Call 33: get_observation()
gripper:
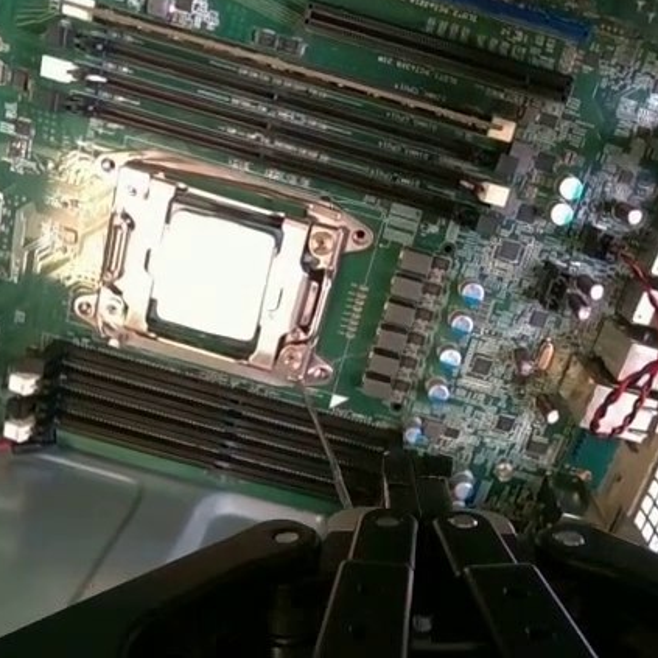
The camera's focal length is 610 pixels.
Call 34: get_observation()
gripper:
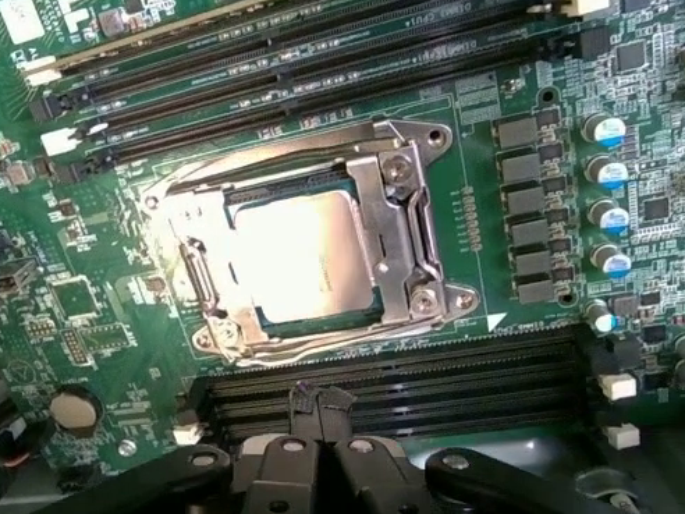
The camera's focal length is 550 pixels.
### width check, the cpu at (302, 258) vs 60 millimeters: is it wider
no

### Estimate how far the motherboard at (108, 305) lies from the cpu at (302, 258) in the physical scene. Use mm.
approx. 81 millimeters

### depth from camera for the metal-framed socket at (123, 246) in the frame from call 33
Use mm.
approx. 221 millimeters

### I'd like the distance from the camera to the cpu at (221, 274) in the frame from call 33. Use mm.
approx. 221 millimeters

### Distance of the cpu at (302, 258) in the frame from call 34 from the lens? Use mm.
approx. 177 millimeters

